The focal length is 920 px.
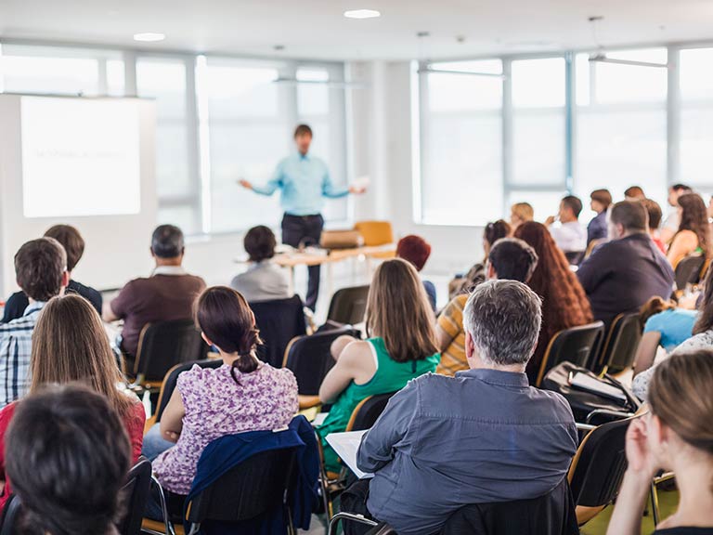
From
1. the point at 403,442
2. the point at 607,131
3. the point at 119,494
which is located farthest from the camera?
the point at 607,131

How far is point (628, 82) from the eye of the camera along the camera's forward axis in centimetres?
1119

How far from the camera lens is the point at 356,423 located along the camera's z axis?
130 inches

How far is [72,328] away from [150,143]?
7246 millimetres

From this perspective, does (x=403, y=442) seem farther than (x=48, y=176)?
No

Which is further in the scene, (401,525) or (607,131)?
(607,131)

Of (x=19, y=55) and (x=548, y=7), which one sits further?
(x=19, y=55)

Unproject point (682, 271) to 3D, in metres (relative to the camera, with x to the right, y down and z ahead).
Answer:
(2.42, 0.03, 6.83)

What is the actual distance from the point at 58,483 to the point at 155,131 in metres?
8.86

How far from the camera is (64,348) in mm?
2633

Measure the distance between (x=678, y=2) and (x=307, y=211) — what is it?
423 centimetres

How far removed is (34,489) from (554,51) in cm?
1085

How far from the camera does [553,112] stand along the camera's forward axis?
11.8 m

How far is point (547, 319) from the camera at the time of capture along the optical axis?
14.8ft

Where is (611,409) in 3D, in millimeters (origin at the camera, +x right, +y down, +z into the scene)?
(968, 538, 3492)

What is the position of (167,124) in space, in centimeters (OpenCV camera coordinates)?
(-216, -163, 1052)

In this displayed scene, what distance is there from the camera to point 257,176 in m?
11.6

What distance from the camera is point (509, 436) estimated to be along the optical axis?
2.31 meters

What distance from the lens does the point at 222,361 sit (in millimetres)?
3650

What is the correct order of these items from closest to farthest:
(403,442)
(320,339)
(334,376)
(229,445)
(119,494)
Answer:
(119,494) → (403,442) → (229,445) → (334,376) → (320,339)

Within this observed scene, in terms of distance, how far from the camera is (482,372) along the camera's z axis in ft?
7.78

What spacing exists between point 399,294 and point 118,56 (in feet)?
24.2

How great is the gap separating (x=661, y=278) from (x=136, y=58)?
6.68m
